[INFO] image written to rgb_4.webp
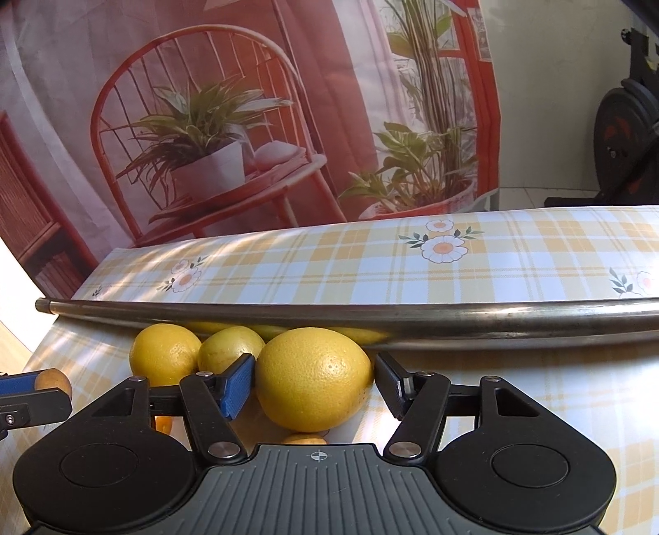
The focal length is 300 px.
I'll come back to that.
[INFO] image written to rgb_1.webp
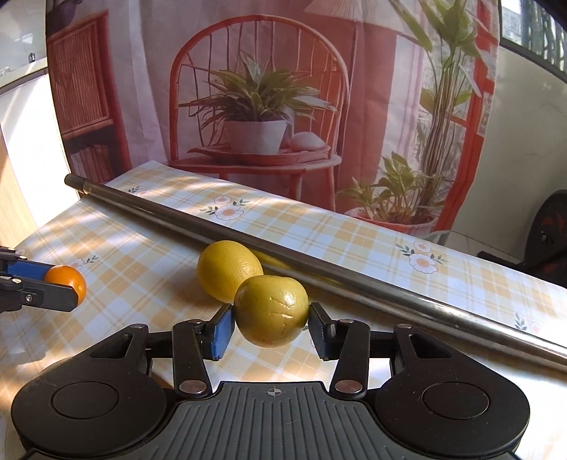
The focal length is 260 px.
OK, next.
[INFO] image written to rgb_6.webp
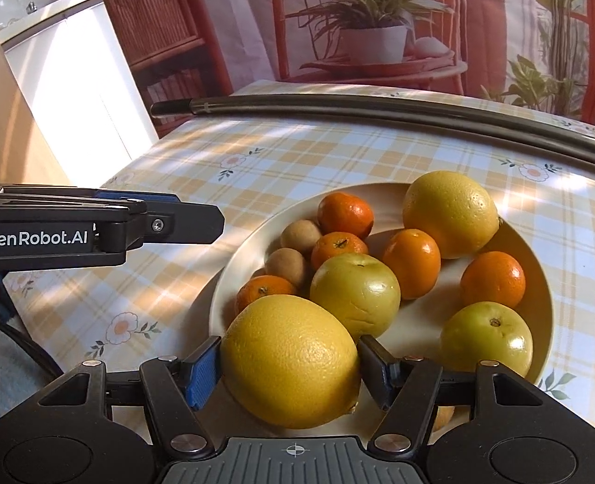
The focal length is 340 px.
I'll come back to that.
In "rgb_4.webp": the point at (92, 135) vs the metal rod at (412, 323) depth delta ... 0.24 meters.
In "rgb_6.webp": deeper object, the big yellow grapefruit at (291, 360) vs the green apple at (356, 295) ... The green apple.
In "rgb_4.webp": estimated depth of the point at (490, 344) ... 0.15 meters.
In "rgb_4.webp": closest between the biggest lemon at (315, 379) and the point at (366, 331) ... The biggest lemon at (315, 379).
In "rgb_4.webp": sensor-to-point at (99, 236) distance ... 0.52 meters.
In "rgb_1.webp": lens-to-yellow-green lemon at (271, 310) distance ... 0.13 meters.
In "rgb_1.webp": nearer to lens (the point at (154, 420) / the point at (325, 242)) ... The point at (154, 420).
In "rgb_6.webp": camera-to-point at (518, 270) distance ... 0.16 meters.
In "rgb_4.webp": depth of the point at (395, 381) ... 0.10 meters.
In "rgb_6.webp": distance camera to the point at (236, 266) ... 0.22 meters.
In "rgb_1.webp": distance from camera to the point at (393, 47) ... 0.43 meters.
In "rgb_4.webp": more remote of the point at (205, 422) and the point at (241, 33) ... The point at (241, 33).
